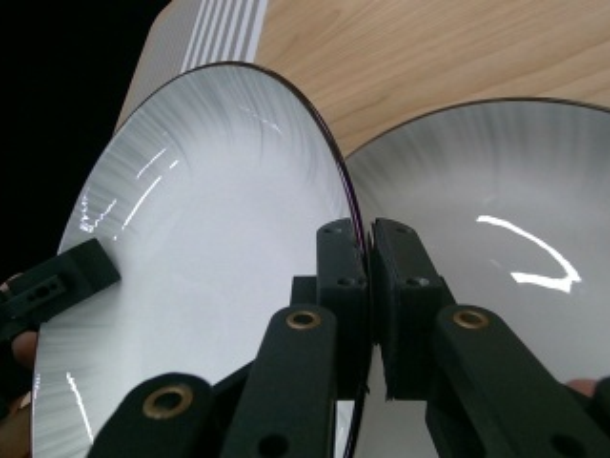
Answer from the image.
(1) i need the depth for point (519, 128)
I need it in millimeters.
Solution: ~133 mm.
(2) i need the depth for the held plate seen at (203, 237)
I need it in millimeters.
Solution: ~184 mm.
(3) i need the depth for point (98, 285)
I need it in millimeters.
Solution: ~199 mm.
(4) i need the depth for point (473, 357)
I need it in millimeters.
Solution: ~59 mm.
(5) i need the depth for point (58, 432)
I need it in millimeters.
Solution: ~186 mm.
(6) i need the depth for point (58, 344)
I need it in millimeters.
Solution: ~198 mm.
